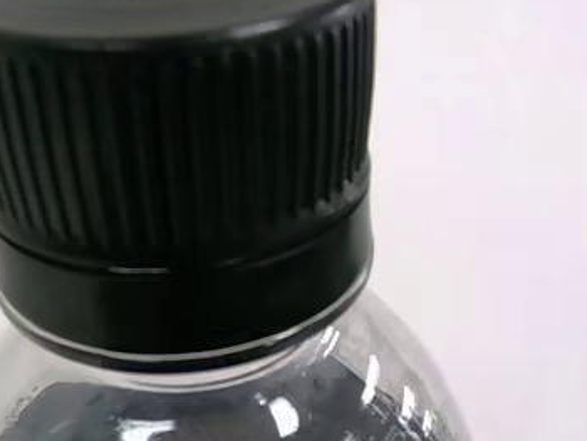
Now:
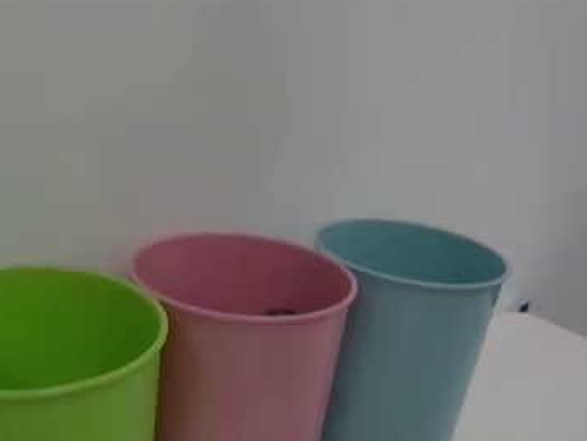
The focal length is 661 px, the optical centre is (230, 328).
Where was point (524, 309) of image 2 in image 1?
out of view
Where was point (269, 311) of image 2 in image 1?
out of view
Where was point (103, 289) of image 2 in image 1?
out of view
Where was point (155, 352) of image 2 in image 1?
out of view
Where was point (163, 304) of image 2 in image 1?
out of view
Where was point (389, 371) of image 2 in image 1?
out of view
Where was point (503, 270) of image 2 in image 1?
out of view
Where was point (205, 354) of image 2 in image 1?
out of view
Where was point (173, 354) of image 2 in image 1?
out of view
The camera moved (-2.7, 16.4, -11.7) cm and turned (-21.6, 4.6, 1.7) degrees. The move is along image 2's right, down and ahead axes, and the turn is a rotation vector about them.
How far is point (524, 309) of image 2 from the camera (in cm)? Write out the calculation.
In image 1: out of view, so can't triangulate
Estimated depth: about 106.2 cm
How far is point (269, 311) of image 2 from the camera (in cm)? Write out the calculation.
In image 1: out of view, so can't triangulate
Estimated depth: about 56.4 cm
